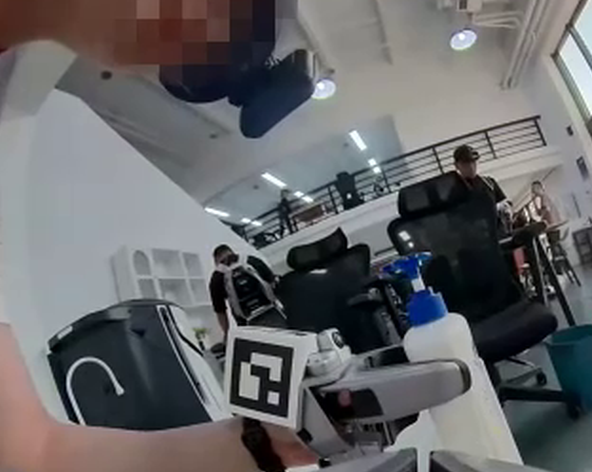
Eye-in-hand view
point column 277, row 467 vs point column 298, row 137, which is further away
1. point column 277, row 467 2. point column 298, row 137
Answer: 2. point column 298, row 137
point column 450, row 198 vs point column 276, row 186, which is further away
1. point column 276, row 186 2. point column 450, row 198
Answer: 1. point column 276, row 186
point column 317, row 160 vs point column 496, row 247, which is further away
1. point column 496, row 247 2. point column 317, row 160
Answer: 2. point column 317, row 160
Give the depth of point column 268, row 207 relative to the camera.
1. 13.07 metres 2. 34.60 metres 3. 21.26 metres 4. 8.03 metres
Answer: 4. 8.03 metres
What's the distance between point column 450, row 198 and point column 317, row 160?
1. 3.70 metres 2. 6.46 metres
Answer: 2. 6.46 metres
